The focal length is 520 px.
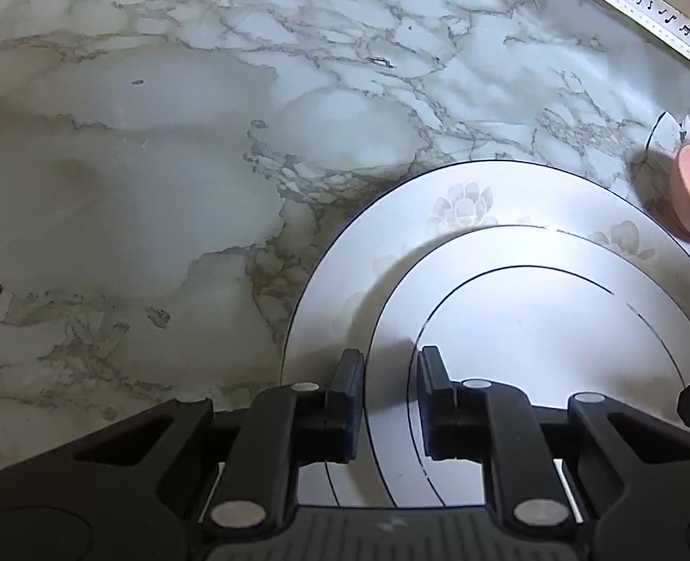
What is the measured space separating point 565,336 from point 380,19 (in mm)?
236

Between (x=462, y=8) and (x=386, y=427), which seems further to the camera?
(x=462, y=8)

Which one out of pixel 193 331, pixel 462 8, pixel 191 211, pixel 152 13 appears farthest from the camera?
pixel 462 8

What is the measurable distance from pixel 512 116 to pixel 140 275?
223mm

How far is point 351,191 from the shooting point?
235 millimetres

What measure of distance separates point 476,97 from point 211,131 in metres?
0.156

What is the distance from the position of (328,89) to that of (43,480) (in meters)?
0.244

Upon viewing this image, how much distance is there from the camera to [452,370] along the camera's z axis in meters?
0.175

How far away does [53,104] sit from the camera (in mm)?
228

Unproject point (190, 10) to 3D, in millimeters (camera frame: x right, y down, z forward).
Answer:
(-99, -164, 281)

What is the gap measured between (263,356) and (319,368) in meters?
0.039

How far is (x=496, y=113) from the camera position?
0.286 m

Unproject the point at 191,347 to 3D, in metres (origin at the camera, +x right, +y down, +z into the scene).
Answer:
(-0.057, 0.025, 0.188)

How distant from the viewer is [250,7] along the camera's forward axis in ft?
0.961

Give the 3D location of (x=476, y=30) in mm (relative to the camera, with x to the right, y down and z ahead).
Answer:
(91, -175, 327)

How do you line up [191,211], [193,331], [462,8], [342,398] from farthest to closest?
[462,8] > [191,211] > [193,331] > [342,398]

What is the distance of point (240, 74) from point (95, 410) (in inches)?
7.25

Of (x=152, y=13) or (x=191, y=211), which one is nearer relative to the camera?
(x=191, y=211)

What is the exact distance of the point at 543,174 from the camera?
0.205m

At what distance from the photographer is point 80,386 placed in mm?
172

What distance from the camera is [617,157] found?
0.958 feet

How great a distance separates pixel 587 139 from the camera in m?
0.293

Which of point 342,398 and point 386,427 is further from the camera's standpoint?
point 386,427
